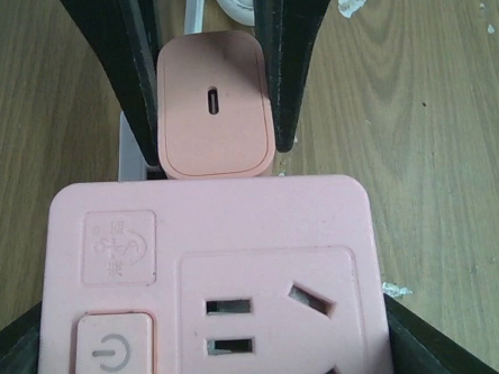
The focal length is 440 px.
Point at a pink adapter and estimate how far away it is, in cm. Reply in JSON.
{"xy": [210, 303], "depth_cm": 7.5}
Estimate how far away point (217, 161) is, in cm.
10.2
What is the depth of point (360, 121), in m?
0.19
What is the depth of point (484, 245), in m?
0.18
